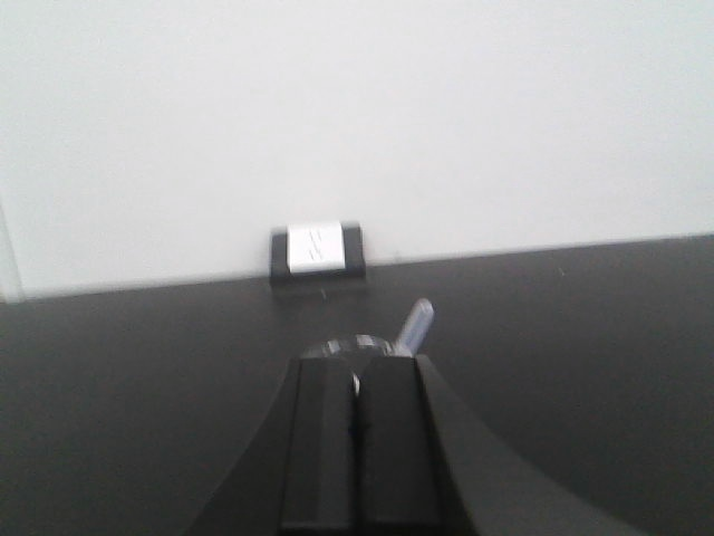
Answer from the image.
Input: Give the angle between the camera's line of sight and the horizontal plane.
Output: 17 degrees
